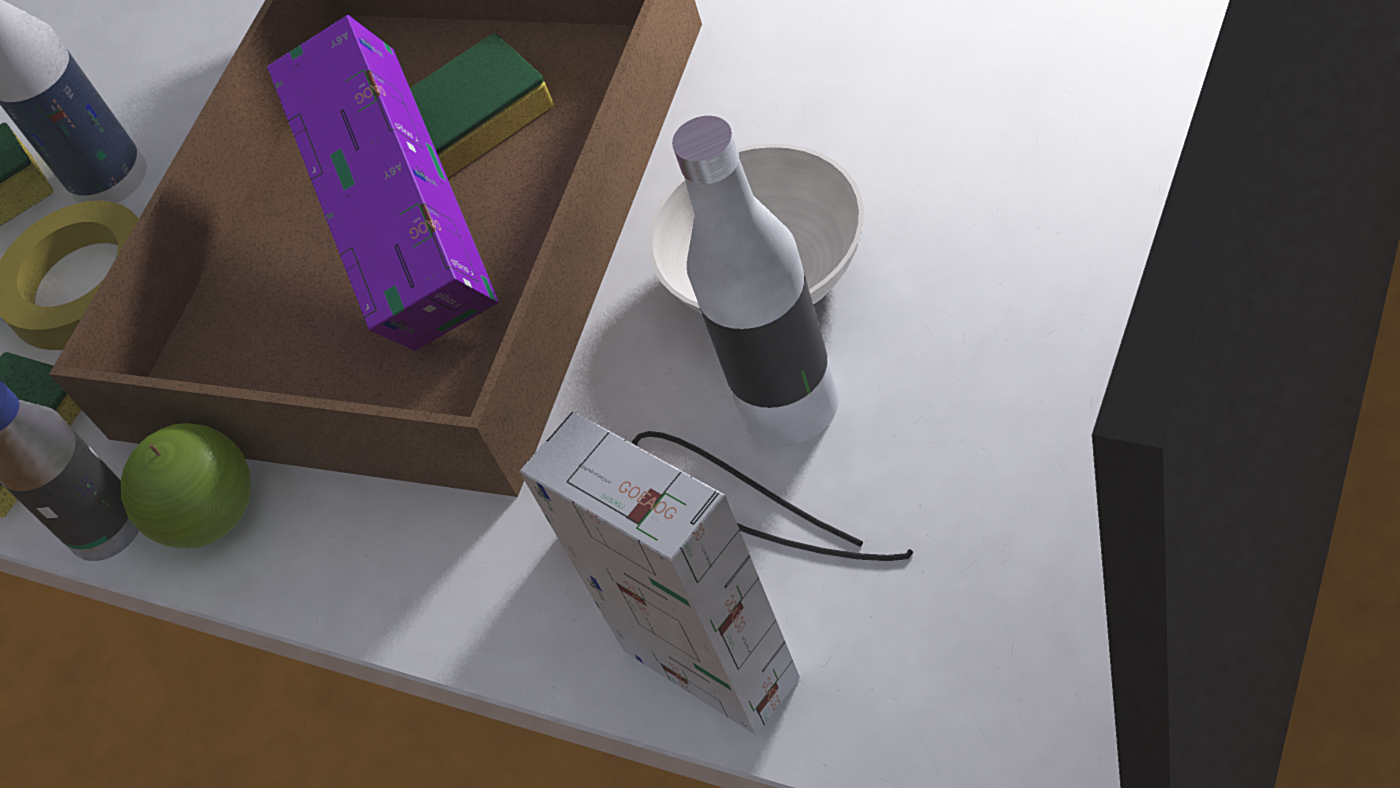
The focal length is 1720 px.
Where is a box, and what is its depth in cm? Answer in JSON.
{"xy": [664, 568], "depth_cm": 77.2}
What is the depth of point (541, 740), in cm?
169.6
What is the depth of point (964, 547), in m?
0.94
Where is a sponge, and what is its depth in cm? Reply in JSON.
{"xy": [479, 101], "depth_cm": 118.9}
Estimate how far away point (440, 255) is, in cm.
104.9
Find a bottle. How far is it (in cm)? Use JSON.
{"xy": [753, 294], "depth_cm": 89.5}
